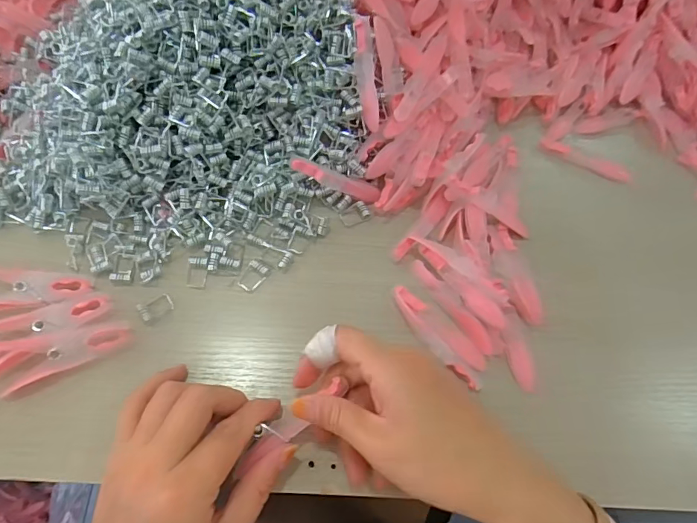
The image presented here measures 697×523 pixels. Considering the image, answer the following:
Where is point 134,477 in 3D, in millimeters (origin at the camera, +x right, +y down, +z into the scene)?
(-104, 105, 212)

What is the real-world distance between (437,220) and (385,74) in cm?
11.7

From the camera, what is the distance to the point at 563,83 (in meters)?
0.426

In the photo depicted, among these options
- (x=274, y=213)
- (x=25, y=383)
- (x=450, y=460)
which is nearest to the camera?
(x=450, y=460)

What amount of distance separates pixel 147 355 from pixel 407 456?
0.173m

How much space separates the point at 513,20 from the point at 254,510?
1.539 feet

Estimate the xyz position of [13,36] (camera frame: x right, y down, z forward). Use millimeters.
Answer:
(-282, -190, 360)

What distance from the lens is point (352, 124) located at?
0.347 metres

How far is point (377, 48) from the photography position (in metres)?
0.339

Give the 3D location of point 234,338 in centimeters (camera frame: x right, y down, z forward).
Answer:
(-7.8, 5.3, 30.4)

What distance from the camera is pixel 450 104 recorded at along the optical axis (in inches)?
14.48

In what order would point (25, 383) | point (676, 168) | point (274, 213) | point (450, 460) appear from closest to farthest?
point (450, 460) < point (25, 383) < point (274, 213) < point (676, 168)

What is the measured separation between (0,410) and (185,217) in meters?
0.164

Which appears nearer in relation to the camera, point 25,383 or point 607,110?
point 25,383

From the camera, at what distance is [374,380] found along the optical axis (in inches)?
9.33

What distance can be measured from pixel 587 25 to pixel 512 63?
12.3 centimetres

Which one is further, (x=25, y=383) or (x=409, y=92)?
(x=409, y=92)

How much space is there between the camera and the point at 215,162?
0.326 metres

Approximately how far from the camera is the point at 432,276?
13.00 inches

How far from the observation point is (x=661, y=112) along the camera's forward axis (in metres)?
0.430

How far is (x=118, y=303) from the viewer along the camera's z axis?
0.958ft

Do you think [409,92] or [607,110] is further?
[607,110]

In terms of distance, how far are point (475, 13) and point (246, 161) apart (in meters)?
0.253
